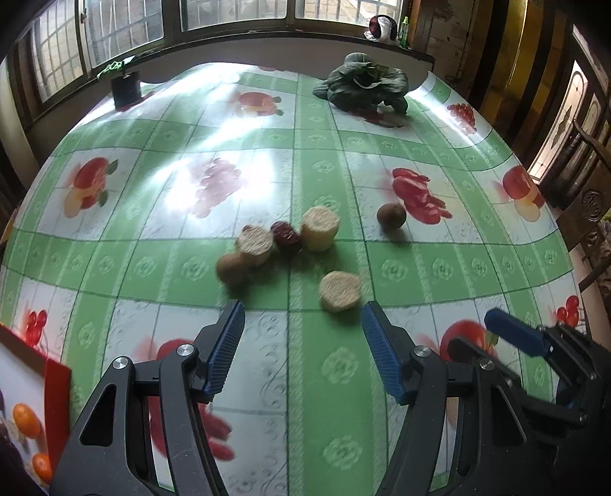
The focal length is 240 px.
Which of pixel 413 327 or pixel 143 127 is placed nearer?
pixel 413 327

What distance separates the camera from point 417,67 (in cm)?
88.3

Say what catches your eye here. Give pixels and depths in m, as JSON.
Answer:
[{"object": "pale fruit chunk", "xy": [340, 292], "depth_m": 0.149}]

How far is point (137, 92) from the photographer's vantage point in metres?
0.274

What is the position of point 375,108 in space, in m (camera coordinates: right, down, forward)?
(0.141, -0.271, 0.378)

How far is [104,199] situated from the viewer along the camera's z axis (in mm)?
201

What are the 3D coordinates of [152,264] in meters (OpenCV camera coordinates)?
(-0.124, 0.012, 0.166)

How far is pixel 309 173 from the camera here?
23.7cm

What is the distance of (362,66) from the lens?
1.054 ft

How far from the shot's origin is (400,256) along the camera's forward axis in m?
0.184

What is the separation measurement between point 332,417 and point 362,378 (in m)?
0.032

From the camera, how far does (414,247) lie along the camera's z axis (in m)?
0.191

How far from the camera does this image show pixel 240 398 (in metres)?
0.118

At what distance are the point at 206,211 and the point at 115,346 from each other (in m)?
0.142

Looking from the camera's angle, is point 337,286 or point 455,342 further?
point 337,286

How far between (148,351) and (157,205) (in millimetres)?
143

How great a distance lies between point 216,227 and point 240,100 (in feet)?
0.865

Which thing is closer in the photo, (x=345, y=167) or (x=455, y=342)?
(x=455, y=342)
